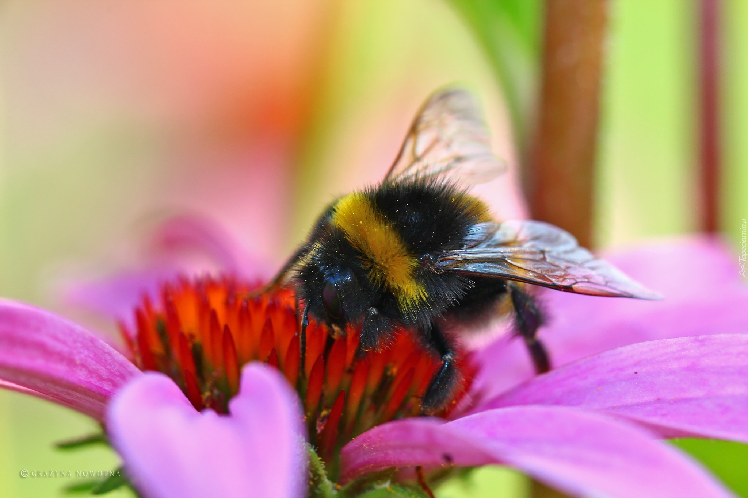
**Question:** At what distance from the camera does the bumblebee at (438, 249) appear (centimetres)? Tell me briefly.
**Answer:** 7.4 cm, roughly.

